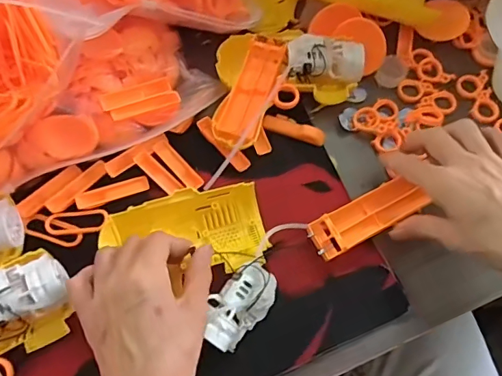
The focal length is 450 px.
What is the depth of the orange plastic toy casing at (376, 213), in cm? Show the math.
Opposite edges: (314, 245), (419, 187)
True size ≈ 10.1 cm
Apparent size = sqrt((419 - 314)^2 + (245 - 187)^2) = 120 px
Distance from the camera = focal length * true size / apparent size = 450 * 10.1 / 120 = 37.9 cm
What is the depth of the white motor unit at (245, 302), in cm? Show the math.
Opposite edges: (268, 271), (205, 340)
True size ≈ 7.1 cm
Apparent size = sqrt((268 - 205)^2 + (340 - 271)^2) = 93 px
Distance from the camera = focal length * true size / apparent size = 450 * 7.1 / 93 = 34.4 cm
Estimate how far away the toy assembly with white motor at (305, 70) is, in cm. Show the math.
Opposite edges: (216, 69), (364, 69)
True size ≈ 14.0 cm
Apparent size = 364 - 216 = 148 px
Distance from the camera = focal length * true size / apparent size = 450 * 14.0 / 148 = 42.6 cm
